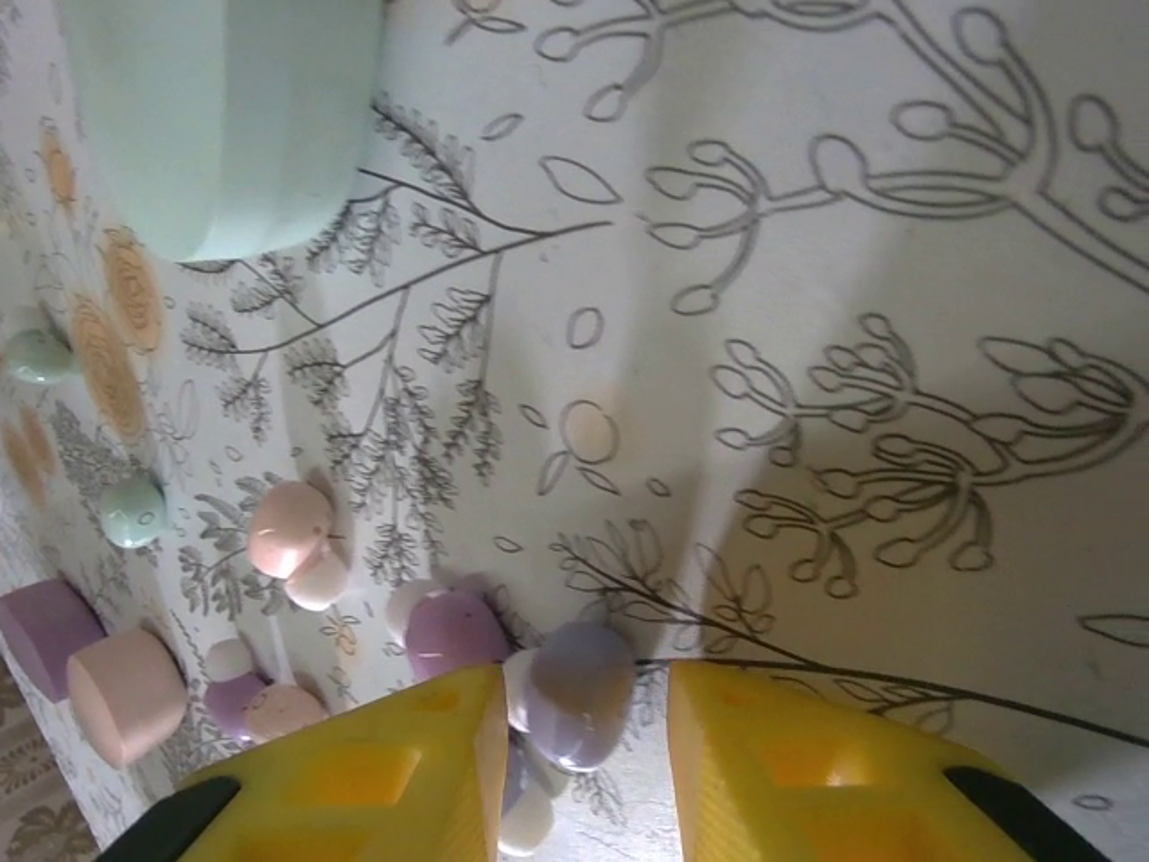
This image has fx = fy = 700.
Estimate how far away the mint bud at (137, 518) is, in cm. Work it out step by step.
Physical size ≈ 2.0 cm
Opposite edges: (119, 482), (149, 543)
Apparent size = √((149 - 119)² + (543 - 482)²) = 68 px
Distance from the camera = focal length × physical size / apparent size = 700 × 2.0 / 68 = 20.6 cm
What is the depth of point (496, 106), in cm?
8.5
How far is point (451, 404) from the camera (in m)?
0.11
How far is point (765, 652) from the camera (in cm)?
8.5
